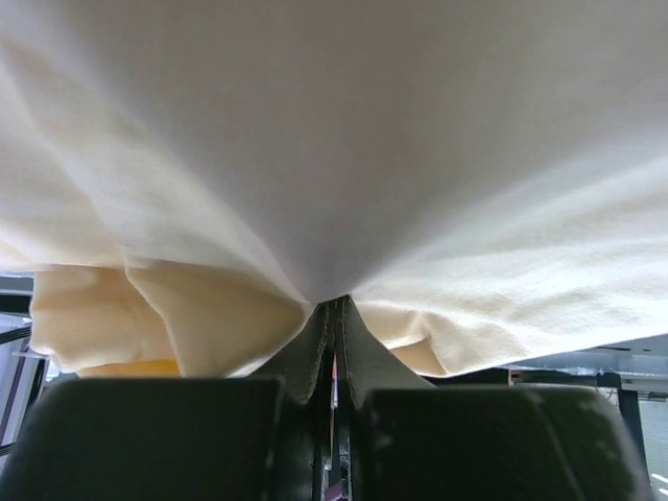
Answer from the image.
From where the picture was taken, pixel (x=217, y=251) is about 4.4 inches away.
Going straight from pixel (x=218, y=245) to pixel (x=164, y=173) covers 1.2 inches.
In this image, the depth of pixel (x=426, y=165) is roughly 3.1 inches.
The camera is separated from pixel (x=435, y=119) by 2.7 inches.
The direct distance between pixel (x=217, y=251) and pixel (x=626, y=415) works out to 160.8 inches.
